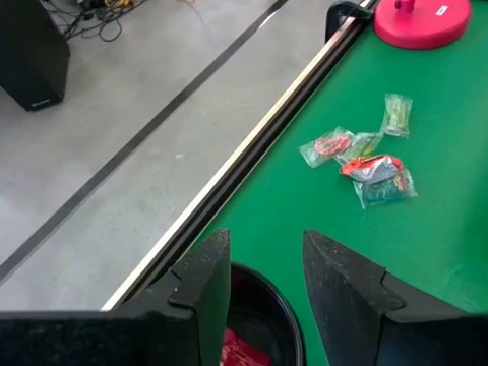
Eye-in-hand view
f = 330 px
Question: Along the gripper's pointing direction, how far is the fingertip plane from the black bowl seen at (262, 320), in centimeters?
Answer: 18.8 centimeters

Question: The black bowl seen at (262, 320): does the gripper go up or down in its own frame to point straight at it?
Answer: down

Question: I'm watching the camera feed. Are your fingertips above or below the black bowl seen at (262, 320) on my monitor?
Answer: above

